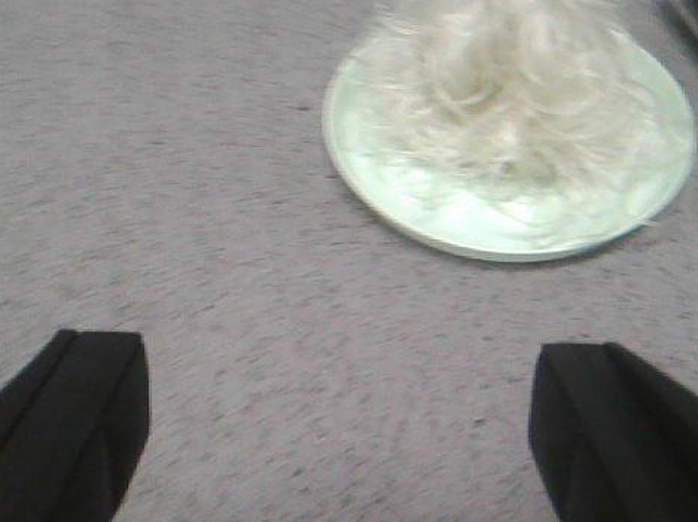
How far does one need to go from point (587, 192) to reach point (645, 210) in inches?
1.04

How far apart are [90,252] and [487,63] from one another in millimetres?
206

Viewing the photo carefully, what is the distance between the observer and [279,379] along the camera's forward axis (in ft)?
1.018

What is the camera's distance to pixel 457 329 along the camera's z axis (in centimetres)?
32.1

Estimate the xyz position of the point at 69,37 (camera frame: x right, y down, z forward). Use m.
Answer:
(-0.176, -0.141, 0.454)

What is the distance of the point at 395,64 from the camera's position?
35.6cm

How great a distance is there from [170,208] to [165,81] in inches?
3.96

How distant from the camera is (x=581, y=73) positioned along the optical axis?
0.306m

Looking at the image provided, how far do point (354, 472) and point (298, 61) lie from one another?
0.819ft

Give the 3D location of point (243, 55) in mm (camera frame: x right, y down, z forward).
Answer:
(-64, -125, 437)

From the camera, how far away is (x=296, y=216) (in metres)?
0.361

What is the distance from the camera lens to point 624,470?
0.083 metres

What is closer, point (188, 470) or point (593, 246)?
point (188, 470)

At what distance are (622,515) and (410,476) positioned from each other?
0.213 meters

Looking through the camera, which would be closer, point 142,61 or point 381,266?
point 381,266

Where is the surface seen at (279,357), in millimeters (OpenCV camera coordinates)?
(-30, 41, 316)

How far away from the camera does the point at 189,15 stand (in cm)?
46.3

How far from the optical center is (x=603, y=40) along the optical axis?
31.1 cm

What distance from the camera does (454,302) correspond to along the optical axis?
0.328 metres

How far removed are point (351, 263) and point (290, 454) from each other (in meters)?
0.093

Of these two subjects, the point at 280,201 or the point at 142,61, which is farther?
the point at 142,61

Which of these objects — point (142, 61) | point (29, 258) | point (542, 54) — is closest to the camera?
point (542, 54)

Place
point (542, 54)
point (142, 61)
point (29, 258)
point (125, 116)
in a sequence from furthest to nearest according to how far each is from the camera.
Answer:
point (142, 61) → point (125, 116) → point (29, 258) → point (542, 54)
